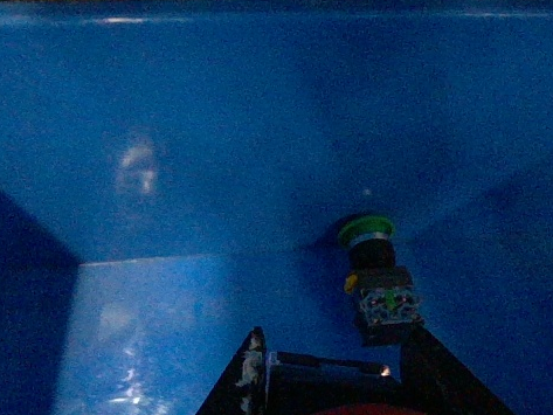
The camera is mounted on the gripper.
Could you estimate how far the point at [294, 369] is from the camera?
Its depth is about 91 millimeters.
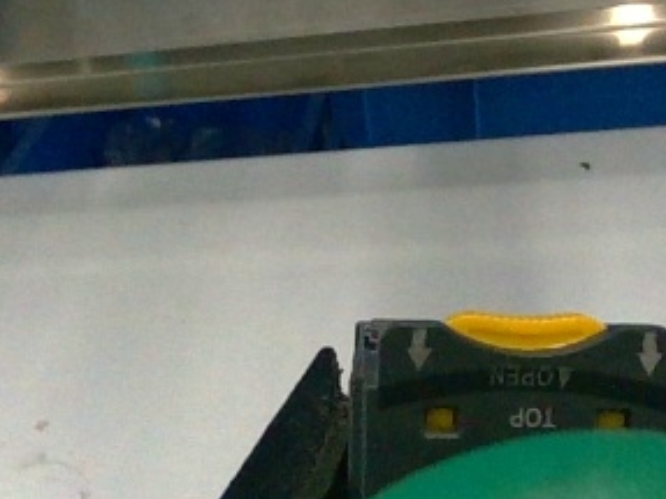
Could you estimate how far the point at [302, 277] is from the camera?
Its depth is about 480 millimeters.
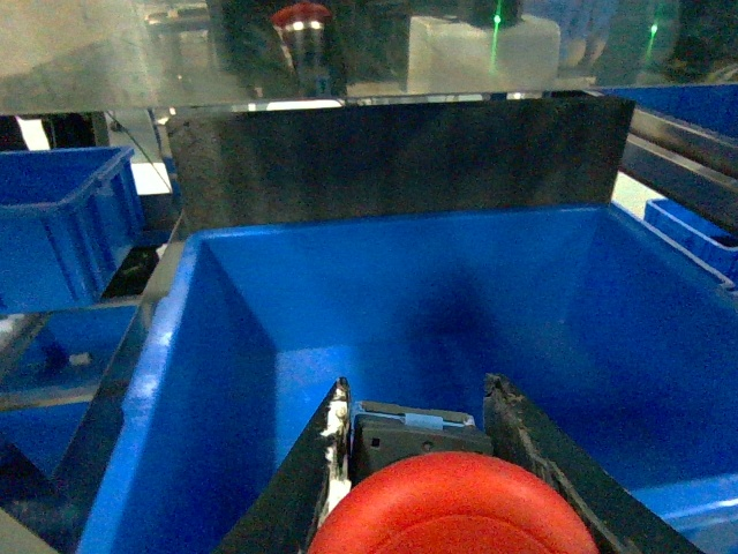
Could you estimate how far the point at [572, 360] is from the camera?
Its depth is about 554 millimeters.
